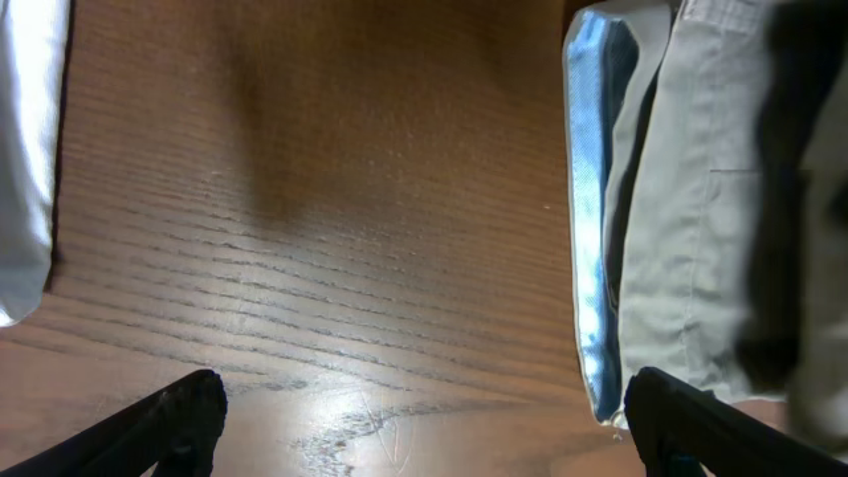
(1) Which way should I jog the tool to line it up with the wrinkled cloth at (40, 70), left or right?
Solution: left
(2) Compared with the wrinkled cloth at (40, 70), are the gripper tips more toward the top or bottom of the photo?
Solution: bottom
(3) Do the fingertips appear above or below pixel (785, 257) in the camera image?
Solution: below
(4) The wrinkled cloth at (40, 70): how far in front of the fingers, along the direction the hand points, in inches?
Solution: 3.2 inches
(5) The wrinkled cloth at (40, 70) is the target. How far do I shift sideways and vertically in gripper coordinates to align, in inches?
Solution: 5.0 inches left, 2.4 inches up
